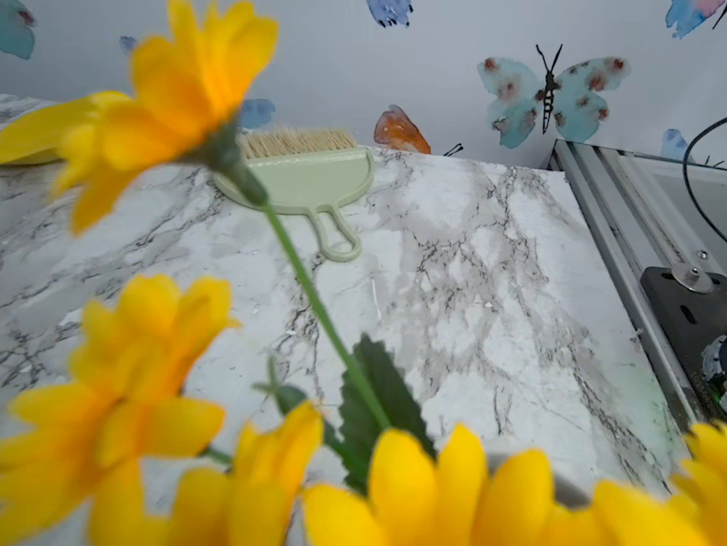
Q1. Estimate the extra distance from the camera to the green hand brush near (306, 173) compared with point (597, 379).
A1. ~12.7 cm

Q2. How much distance separates the camera from point (224, 272)?
A2. ~28.3 cm

Q3. what depth is point (6, 0) at
A3. ~44.8 cm

Q4. What's the straight distance from the green hand brush near (306, 173) over to point (412, 308)?
A4. ~14.7 cm

